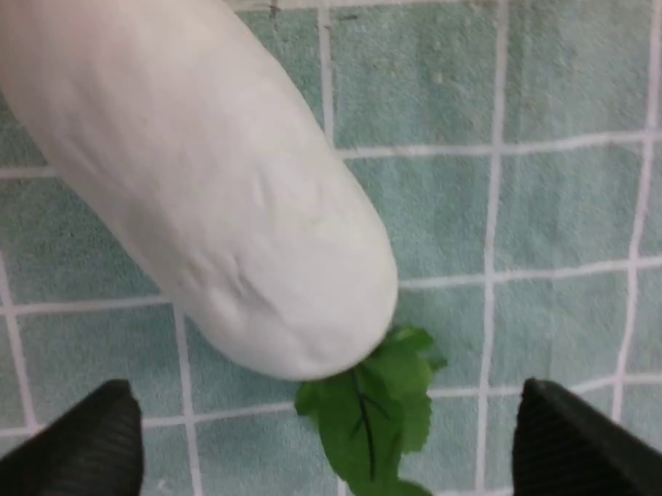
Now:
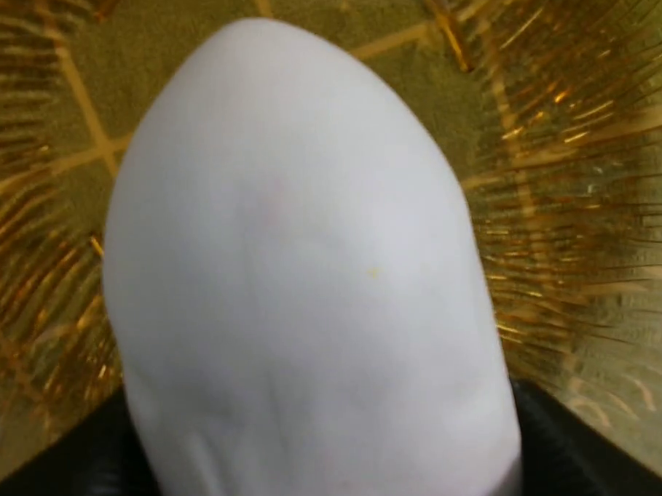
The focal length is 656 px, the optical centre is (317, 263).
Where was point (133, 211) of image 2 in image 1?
moved
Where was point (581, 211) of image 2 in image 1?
out of view
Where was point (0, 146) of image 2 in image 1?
out of view
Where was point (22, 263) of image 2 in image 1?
out of view
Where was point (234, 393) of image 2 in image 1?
moved
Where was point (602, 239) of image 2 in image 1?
out of view
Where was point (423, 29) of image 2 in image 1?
out of view
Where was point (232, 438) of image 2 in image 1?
moved
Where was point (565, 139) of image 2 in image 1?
out of view
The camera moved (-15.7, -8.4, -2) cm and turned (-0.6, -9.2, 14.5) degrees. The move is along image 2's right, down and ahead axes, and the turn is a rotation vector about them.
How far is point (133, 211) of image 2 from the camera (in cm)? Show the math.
In image 1: it moved, so can't triangulate
Estimated depth ≈ 7.5 cm
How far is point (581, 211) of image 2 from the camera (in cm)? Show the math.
In image 1: out of view, so can't triangulate
Estimated depth ≈ 17.1 cm
